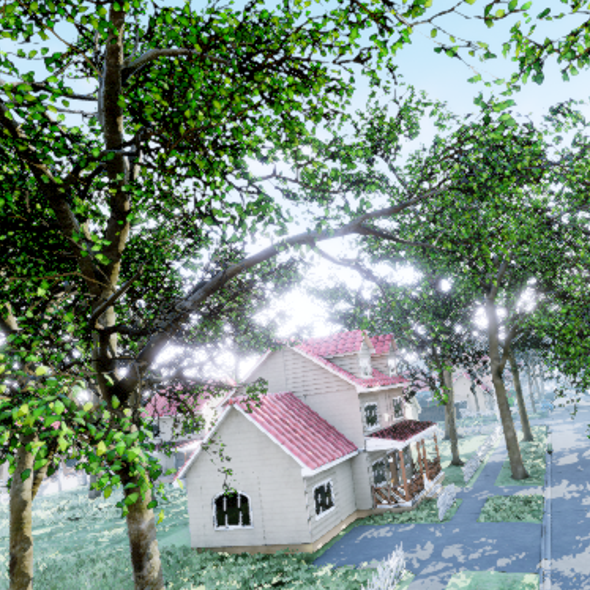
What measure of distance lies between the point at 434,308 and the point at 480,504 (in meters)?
12.8

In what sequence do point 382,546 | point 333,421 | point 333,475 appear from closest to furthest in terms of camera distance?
1. point 382,546
2. point 333,475
3. point 333,421

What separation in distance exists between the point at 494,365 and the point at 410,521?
10839mm

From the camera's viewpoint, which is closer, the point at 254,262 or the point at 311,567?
the point at 254,262

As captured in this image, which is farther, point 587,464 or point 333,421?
point 587,464

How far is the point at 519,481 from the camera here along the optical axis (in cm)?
2676

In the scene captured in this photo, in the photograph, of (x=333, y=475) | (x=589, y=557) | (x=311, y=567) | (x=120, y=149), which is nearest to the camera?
(x=120, y=149)

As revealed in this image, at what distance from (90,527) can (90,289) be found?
28112 millimetres

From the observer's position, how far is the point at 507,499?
23.4 metres

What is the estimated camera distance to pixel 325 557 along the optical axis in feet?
63.6

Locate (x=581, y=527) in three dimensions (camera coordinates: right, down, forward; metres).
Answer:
(11.21, 9.13, 17.91)

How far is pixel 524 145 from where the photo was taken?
407 inches

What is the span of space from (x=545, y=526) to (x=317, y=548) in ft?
30.8

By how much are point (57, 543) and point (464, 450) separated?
29.2 meters

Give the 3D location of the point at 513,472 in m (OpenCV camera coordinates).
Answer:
(12.92, 10.49, 27.72)

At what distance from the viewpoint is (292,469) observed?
69.9ft

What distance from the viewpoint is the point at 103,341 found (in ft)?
35.3

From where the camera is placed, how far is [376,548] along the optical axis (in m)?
19.5

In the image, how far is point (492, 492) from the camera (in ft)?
82.6

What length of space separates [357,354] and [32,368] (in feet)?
50.6

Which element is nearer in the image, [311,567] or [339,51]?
[339,51]

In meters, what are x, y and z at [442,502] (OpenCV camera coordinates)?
(6.96, 9.73, 22.50)

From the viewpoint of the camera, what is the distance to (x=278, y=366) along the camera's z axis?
28.0 metres
